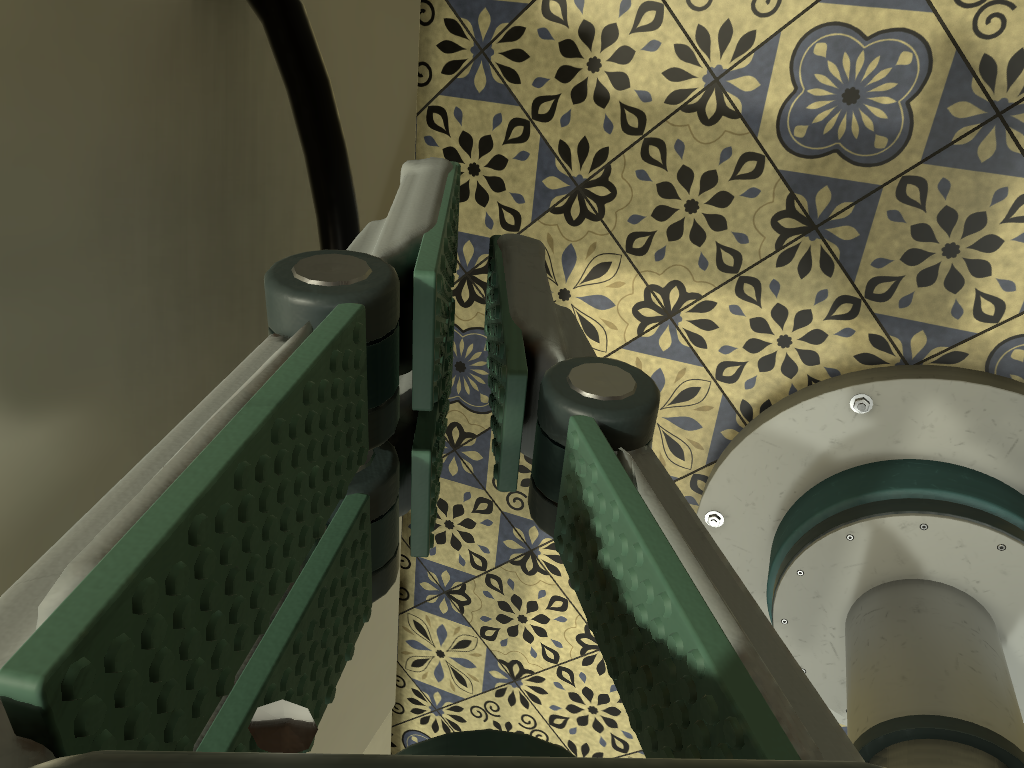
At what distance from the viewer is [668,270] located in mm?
1002

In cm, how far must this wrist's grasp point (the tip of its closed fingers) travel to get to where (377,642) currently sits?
21.1

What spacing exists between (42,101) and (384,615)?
255mm

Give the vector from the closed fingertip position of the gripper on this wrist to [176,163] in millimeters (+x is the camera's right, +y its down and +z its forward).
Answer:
(-61, -32, -13)

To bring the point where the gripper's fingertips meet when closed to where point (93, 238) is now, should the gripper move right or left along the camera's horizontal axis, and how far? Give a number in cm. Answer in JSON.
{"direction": "left", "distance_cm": 7.1}

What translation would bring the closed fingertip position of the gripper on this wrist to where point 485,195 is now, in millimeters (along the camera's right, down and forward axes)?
(-27, -244, 877)

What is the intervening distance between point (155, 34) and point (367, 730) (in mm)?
302

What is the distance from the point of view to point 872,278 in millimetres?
917

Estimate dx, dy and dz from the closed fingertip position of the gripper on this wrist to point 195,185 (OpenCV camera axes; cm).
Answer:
(-6.0, -2.9, -0.6)

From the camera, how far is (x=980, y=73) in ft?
2.636

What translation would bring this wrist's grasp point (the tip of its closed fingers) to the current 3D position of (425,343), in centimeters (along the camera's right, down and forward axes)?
(-0.5, 0.8, -4.9)

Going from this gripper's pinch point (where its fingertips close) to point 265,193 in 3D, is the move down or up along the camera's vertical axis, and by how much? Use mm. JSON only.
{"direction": "up", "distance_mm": 33}

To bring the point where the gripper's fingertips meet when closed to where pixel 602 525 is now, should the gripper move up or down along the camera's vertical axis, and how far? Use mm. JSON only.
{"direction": "down", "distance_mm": 35}

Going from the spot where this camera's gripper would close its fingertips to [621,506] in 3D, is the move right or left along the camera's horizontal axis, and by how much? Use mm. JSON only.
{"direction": "right", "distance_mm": 24}

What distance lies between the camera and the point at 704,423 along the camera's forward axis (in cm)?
106.6

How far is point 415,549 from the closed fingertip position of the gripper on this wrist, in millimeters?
55

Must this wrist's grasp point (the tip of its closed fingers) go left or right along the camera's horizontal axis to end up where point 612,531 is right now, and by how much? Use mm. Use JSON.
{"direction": "right", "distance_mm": 23}

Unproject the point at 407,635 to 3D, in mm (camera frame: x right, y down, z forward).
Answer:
(-197, 474, 1448)

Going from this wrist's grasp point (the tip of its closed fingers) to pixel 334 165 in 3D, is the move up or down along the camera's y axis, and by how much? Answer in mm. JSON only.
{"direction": "up", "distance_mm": 33}

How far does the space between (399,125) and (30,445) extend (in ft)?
0.490
